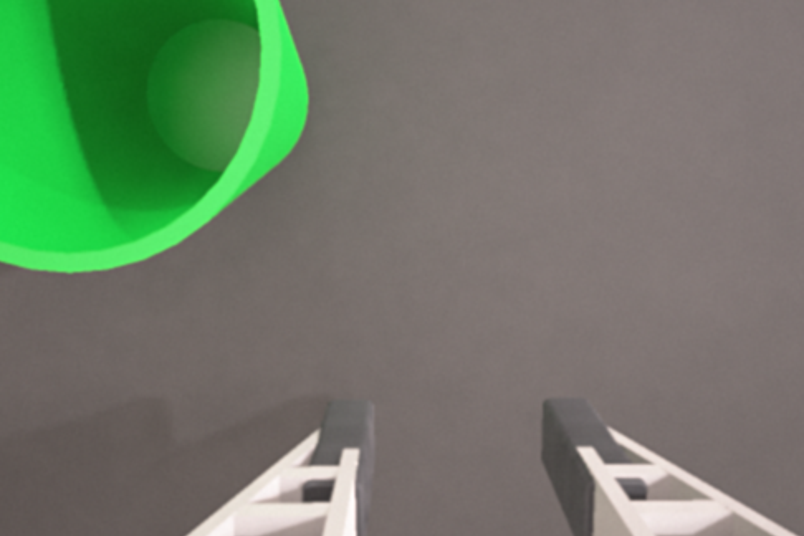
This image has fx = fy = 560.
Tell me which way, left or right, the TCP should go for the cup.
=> left
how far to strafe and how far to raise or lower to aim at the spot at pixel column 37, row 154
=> left: 8.9 cm / up: 5.7 cm
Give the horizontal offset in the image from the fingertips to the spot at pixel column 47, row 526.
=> left: 13.1 cm
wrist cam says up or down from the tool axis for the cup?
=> up
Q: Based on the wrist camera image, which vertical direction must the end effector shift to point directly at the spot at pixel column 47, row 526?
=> down
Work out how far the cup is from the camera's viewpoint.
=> around 13.1 cm
